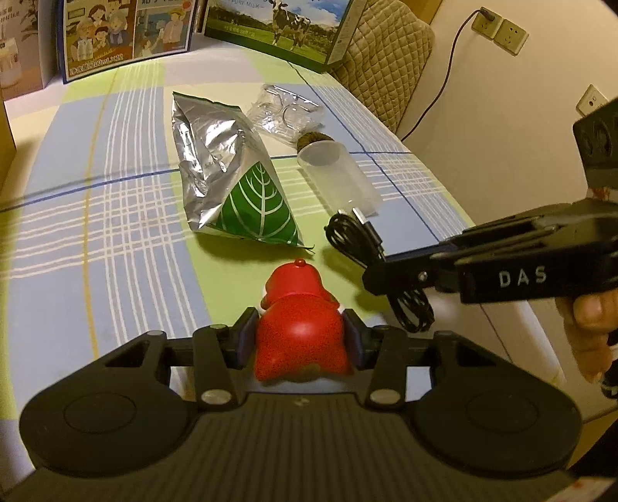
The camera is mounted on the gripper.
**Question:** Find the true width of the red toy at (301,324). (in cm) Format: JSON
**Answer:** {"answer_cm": 4.0}

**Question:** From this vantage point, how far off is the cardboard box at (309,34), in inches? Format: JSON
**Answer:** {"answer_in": 15.9}

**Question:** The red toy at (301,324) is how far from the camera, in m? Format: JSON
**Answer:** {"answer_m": 0.129}

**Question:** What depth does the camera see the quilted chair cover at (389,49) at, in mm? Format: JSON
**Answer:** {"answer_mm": 641}

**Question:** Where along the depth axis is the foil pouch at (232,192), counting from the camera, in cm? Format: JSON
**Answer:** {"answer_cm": 17.8}

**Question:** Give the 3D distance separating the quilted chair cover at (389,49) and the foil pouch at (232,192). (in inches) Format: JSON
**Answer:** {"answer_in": 29.4}

